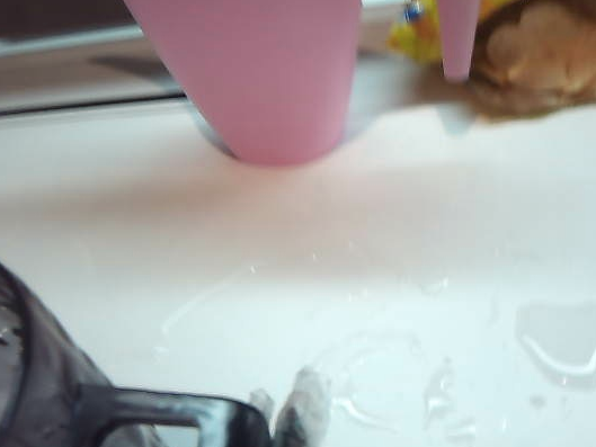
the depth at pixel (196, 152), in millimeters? 378 millimeters
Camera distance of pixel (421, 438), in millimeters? 197 millimeters
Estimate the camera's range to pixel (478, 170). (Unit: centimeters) 30.1 centimeters
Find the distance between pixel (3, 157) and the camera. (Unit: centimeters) 43.5 centimeters
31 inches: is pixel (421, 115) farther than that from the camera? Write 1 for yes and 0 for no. 0
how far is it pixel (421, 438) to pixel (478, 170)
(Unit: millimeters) 166 millimeters
